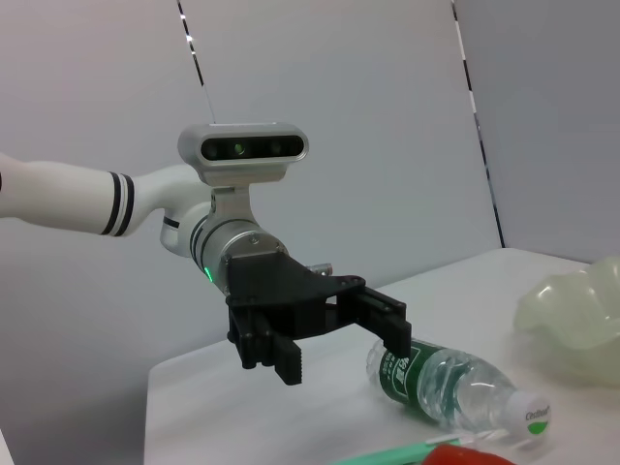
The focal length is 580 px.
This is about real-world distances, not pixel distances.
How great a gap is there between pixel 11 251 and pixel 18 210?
1.216 ft

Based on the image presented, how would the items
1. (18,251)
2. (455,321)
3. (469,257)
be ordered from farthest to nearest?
(469,257) > (18,251) > (455,321)

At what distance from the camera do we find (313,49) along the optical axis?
2.865ft

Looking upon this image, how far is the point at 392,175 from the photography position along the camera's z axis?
92.1 centimetres

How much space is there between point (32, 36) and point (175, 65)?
18.7cm

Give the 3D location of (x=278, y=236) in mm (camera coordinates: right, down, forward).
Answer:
(-58, 4, 900)

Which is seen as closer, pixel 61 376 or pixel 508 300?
pixel 508 300

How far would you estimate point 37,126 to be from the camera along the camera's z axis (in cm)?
80.1

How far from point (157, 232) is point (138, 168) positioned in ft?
0.311

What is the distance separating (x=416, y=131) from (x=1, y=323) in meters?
0.663

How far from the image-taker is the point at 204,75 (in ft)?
2.779

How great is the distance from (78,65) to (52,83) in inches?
1.68

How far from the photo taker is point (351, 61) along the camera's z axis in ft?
2.907

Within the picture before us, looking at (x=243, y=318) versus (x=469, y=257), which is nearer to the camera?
(x=243, y=318)

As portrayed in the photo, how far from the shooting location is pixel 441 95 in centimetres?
92.0

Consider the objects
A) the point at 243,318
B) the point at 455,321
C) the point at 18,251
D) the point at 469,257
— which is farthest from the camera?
the point at 469,257

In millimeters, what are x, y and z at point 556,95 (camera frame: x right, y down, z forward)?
(307, -177, 756)

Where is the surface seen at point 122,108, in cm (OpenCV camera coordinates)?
(-27.0, -17.6, 82.2)

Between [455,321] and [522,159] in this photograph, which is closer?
[455,321]

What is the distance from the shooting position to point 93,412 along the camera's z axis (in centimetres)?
85.8

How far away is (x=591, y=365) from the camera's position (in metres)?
0.485

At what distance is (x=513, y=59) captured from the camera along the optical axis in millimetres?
813

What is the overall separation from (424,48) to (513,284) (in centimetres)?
38.3
